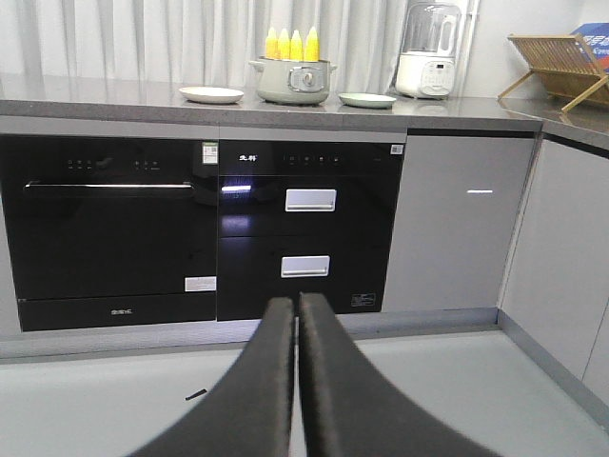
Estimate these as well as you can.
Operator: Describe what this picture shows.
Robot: A kitchen counter with black panels below holds plates, a pot with yellow bottle-like objects, a clear and white blender-like container and a slatted rack.
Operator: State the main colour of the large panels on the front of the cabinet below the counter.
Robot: Black
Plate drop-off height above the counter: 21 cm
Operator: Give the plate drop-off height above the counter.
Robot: 21 cm
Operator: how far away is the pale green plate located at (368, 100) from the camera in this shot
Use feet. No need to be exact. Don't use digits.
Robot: five feet
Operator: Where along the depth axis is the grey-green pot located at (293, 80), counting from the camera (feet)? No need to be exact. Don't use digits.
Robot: five feet
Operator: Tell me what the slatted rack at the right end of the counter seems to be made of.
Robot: It seems to be made of wood.
